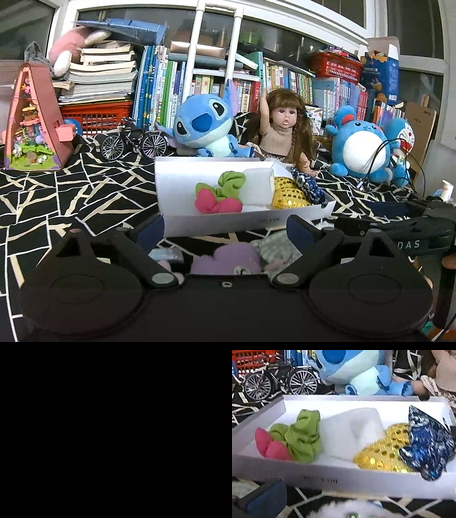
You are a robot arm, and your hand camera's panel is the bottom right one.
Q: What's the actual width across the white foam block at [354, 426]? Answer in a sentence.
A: The width of the white foam block at [354, 426] is 8.0 centimeters.
